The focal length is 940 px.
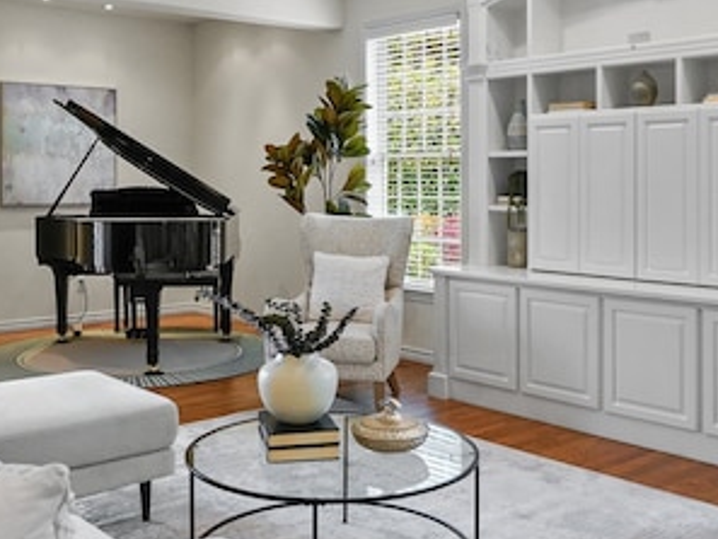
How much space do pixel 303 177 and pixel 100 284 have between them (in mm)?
2472

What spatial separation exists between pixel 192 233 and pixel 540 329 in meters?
2.42

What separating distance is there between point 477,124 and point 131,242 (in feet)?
7.61

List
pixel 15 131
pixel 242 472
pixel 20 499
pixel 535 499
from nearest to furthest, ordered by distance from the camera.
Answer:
pixel 20 499 → pixel 242 472 → pixel 535 499 → pixel 15 131

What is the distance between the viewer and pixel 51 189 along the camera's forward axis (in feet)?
25.9

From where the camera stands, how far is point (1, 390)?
3546mm

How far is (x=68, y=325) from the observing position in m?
7.69

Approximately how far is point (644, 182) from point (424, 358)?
240cm

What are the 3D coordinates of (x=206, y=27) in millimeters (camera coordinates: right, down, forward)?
(-1398, -2222, 8465)

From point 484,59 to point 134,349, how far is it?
10.7 feet

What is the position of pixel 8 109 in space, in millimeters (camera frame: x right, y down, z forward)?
(-2852, -1305, 7588)

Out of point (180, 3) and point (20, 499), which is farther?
point (180, 3)

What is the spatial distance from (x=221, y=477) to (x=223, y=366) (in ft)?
11.5

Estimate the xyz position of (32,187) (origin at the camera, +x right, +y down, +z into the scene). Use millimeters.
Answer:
(-2708, -691, 7794)

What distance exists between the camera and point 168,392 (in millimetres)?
5635

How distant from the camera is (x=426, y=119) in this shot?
6515mm

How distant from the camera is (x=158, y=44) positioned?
332 inches

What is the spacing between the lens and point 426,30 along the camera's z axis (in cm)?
641

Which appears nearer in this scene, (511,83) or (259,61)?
(511,83)

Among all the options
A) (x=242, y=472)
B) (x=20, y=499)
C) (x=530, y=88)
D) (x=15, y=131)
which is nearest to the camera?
(x=20, y=499)

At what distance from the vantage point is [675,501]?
12.4 feet

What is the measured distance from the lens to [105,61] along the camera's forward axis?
8128 mm

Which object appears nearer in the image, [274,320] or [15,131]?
[274,320]
